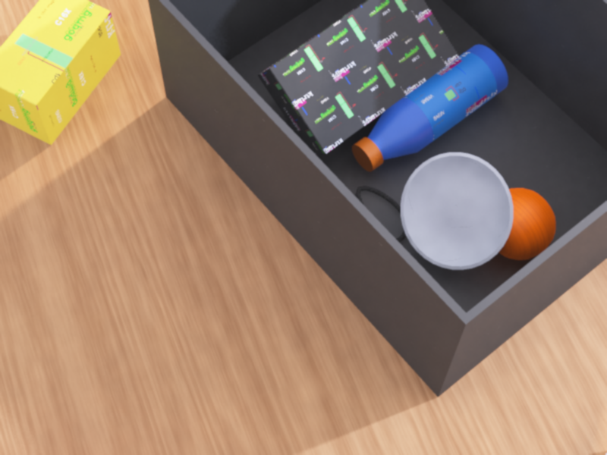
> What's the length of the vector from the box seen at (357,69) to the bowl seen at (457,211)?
16.2 centimetres
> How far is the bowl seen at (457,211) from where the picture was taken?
97.1 centimetres
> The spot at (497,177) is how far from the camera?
93.6 centimetres
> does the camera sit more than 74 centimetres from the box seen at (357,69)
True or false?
True
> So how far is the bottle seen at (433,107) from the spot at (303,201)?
17.6 centimetres
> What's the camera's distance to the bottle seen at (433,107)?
101.2 centimetres
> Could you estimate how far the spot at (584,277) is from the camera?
99.2 centimetres
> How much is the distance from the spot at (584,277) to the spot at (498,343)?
11.2 centimetres
